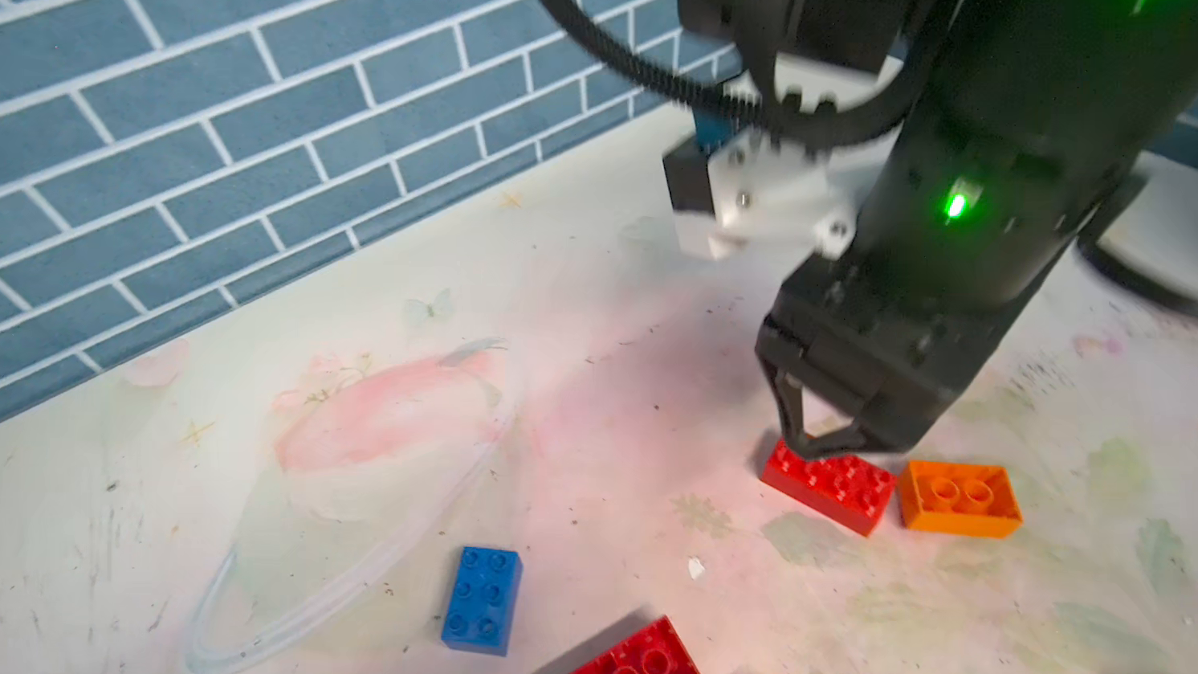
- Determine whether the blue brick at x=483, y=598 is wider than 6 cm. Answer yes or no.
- No
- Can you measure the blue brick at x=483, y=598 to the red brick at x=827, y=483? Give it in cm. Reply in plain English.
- Measured in 3D, the distance from the blue brick at x=483, y=598 to the red brick at x=827, y=483 is 19.6 cm.
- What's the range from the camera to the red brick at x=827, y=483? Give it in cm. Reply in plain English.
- The distance between the lens and the red brick at x=827, y=483 is 30.0 cm.
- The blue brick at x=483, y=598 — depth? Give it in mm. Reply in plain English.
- Seen from the camera, the blue brick at x=483, y=598 lies at a depth of 283 mm.
